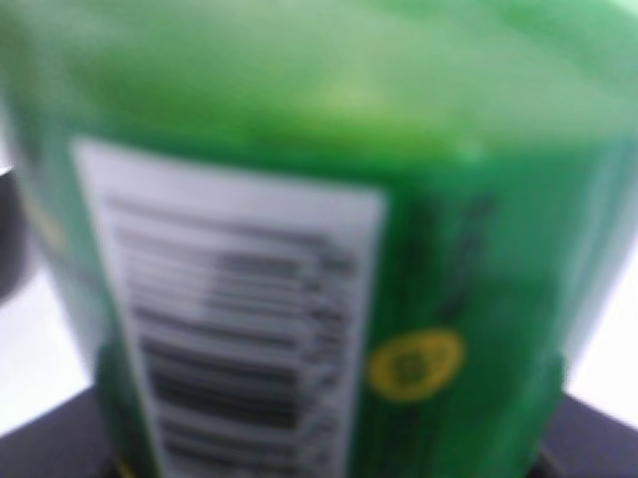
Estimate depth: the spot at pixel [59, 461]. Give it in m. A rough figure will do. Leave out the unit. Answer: 0.06
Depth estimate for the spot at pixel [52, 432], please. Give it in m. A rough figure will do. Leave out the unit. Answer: 0.06
